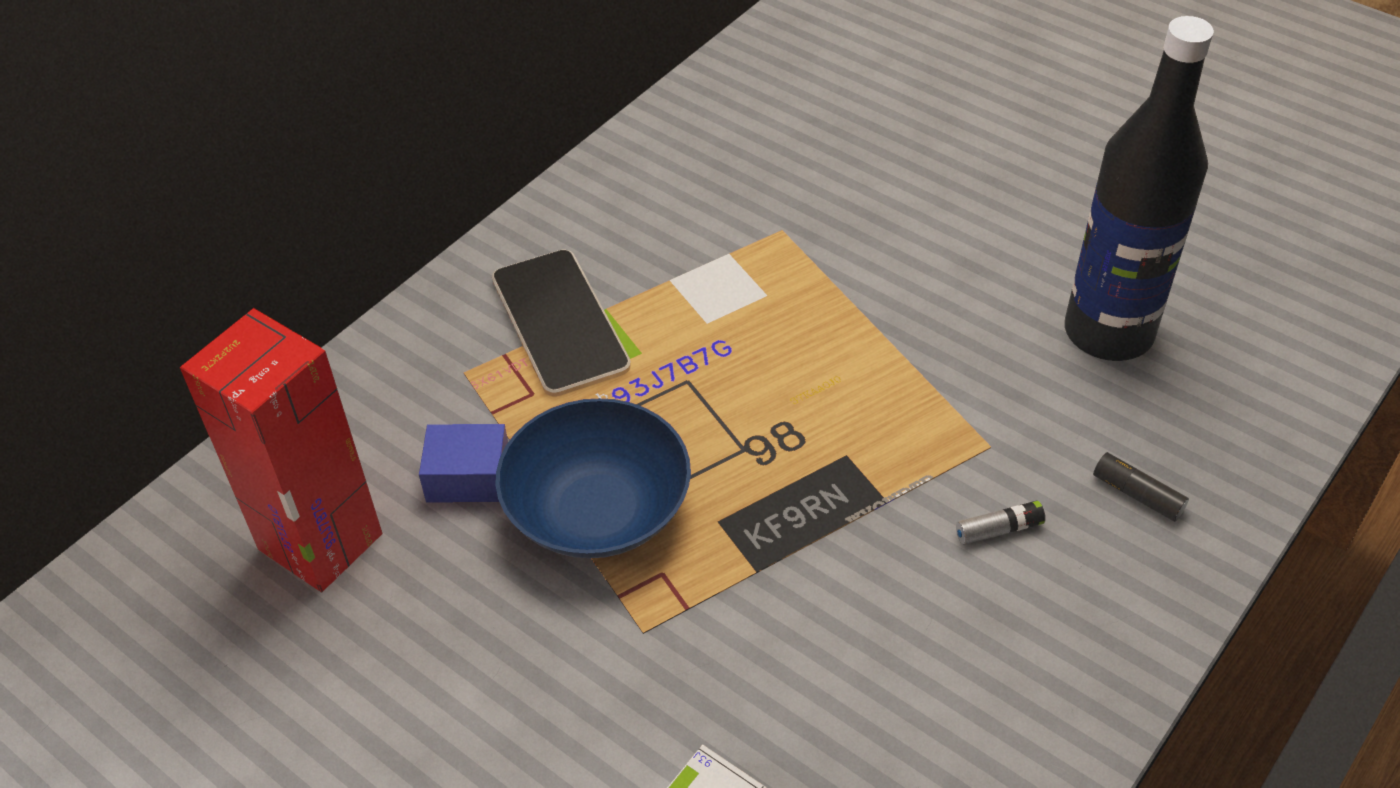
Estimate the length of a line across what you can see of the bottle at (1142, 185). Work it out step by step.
True span ≈ 7.4 cm
Opposite edges: (1099, 173), (1196, 202)
Span in the image = √((1196 − 1099)² + (202 − 173)²) = 101 px
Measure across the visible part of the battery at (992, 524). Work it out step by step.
True span ≈ 6.9 cm
Opposite edges: (957, 534), (1044, 511)
Span in the image = √((1044 − 957)² + (534 − 511)²) = 90 px
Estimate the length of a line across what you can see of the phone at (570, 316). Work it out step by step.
True span ≈ 7.6 cm
Opposite edges: (520, 341), (599, 303)
Span in the image = √((599 − 520)² + (341 − 303)²) = 88 px
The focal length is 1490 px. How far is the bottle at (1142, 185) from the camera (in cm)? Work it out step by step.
Depth = focal length × true span ÷ span in the image = 1490 × 7.4 ÷ 101 = 109.2 cm
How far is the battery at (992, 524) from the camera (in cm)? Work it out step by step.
Depth = focal length × true span ÷ span in the image = 1490 × 6.9 ÷ 90 = 114.2 cm
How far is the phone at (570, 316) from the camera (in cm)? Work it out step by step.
Depth = focal length × true span ÷ span in the image = 1490 × 7.6 ÷ 88 = 128.7 cm
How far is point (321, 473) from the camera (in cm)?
103.7
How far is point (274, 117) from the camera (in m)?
1.408
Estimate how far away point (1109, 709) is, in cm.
102.8
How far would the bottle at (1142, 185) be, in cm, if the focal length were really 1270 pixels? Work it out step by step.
Depth = focal length × true span ÷ span in the image = 1270 × 7.4 ÷ 101 = 93.0 cm
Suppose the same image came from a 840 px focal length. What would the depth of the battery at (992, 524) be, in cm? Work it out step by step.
Depth = focal length × true span ÷ span in the image = 840 × 6.9 ÷ 90 = 64.4 cm
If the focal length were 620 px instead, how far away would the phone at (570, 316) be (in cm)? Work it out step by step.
Depth = focal length × true span ÷ span in the image = 620 × 7.6 ÷ 88 = 53.5 cm
